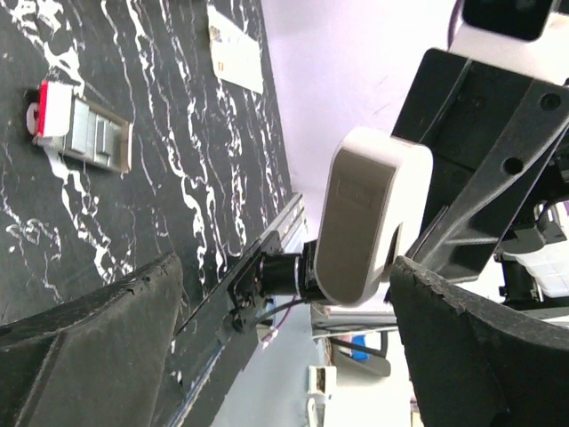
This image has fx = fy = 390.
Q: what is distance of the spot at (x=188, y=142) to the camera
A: 41.3 centimeters
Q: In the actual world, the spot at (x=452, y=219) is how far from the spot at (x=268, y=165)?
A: 51.6 centimeters
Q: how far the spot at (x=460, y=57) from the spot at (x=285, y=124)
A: 59.2 centimeters
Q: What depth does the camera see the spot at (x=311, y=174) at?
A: 79.3 centimeters
